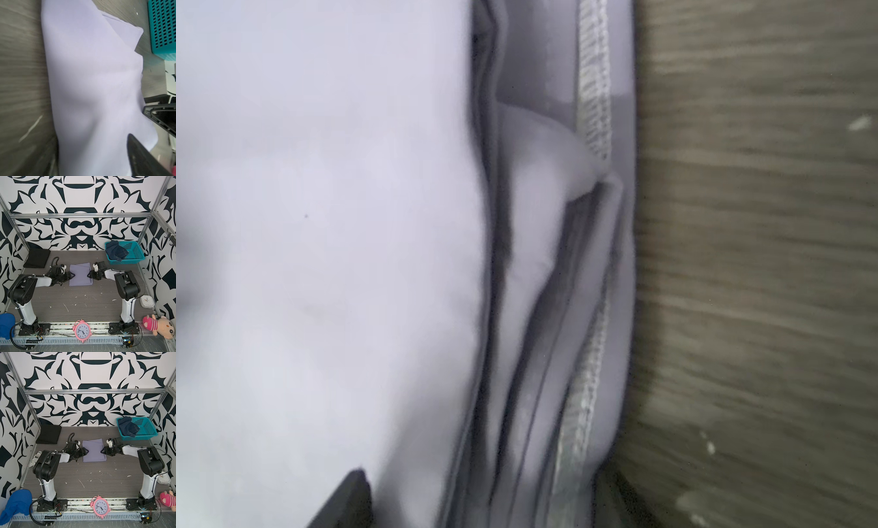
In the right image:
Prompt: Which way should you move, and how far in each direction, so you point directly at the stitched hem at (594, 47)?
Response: 2.2 cm to the right and 8.1 cm up

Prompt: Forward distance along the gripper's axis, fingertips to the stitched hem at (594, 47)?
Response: 2.9 cm

